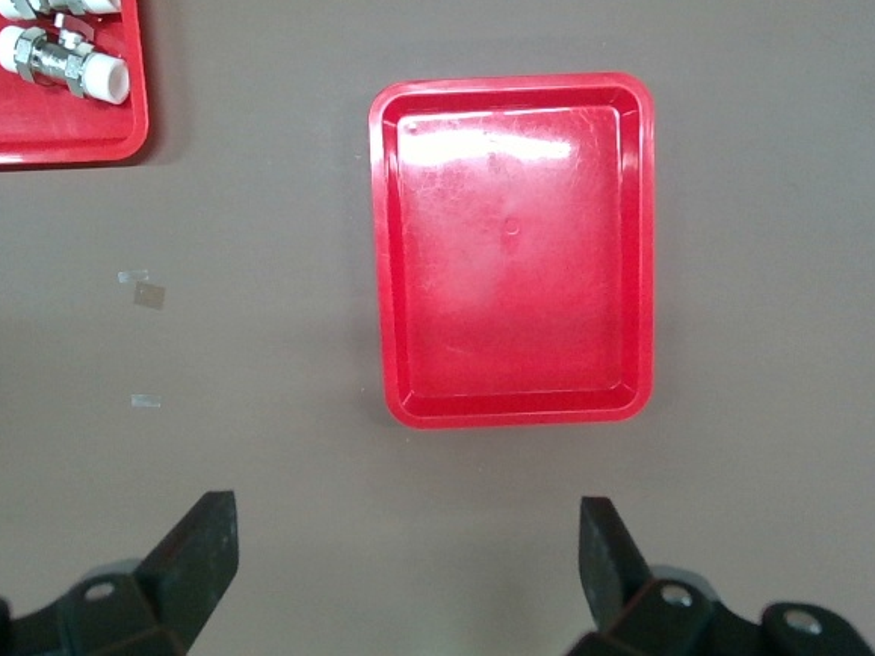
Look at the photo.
Edge to edge, how wide is the red tray? I need it in inches. Reply in plain English.
Answer:
Width-wise, the red tray comes in at 10.4 inches.
Find the distance between the red tray and the camera. I need it in inches. Reply in plain English.
Answer:
From the viewpoint of this photo, the red tray is 23.1 inches away.
